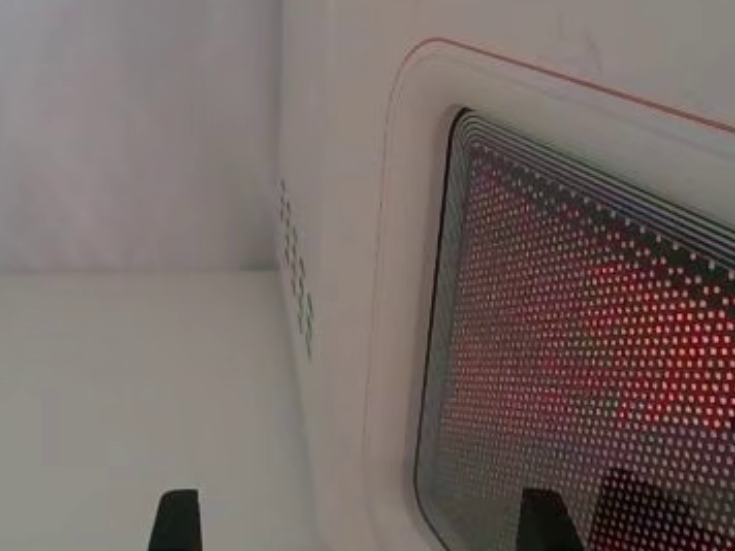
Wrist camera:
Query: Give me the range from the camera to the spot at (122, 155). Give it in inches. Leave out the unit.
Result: 20.8
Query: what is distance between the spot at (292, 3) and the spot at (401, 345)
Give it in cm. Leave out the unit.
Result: 25.2
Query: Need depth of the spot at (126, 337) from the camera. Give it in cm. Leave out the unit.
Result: 48.6
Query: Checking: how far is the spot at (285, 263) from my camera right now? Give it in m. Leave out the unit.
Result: 0.510
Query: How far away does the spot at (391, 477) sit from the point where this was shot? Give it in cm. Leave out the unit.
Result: 29.7
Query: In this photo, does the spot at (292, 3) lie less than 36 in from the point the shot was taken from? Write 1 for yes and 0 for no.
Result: 1
